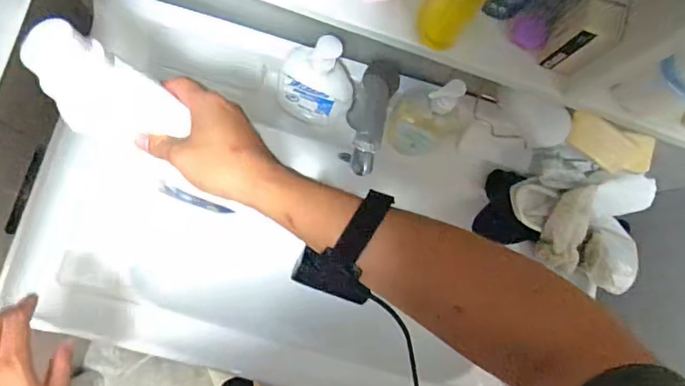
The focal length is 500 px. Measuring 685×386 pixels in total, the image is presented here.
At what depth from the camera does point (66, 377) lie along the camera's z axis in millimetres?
461

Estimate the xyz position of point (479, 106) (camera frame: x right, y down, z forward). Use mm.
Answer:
(178, -113, 644)

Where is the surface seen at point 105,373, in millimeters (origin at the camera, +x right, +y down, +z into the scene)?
(-654, 497, 1369)

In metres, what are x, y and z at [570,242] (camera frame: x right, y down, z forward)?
(0.319, 0.069, 0.694)

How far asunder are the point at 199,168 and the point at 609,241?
1.885 ft

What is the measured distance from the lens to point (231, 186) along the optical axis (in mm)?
399

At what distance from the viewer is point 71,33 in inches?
16.26

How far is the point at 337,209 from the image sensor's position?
38.3 cm

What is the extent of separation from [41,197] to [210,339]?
30.7 cm

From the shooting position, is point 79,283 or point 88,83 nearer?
point 88,83

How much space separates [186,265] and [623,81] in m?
0.603

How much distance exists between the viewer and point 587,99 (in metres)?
0.421

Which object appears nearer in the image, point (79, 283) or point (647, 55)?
point (647, 55)

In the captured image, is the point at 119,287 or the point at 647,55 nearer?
the point at 647,55

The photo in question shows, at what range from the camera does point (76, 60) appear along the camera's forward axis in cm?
42.8

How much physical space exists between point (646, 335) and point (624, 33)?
0.782 meters

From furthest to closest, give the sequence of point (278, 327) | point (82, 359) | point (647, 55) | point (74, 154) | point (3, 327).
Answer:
point (82, 359), point (278, 327), point (74, 154), point (3, 327), point (647, 55)

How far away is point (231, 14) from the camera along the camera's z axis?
0.706 meters

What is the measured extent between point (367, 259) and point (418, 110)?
328mm

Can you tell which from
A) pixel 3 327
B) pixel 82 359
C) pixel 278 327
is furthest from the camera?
pixel 82 359

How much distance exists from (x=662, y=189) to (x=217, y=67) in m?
0.827

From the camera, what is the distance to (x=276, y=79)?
29.45 inches

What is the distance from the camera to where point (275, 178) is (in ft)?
1.298
